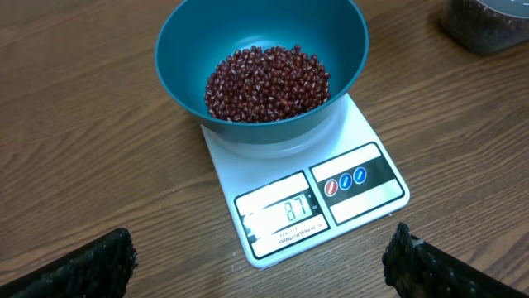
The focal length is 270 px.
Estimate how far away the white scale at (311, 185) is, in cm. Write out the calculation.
Actual size ≈ 15.0 cm
Opposite edges: (226, 199), (380, 142)
Apparent size = sqrt((380 - 226)^2 + (199 - 142)^2) = 164 px
Distance from the camera = focal length * actual size / apparent size = 270 * 15.0 / 164 = 24.7 cm
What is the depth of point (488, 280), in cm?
6.2
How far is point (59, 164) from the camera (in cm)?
29.1
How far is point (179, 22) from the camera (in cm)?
23.5
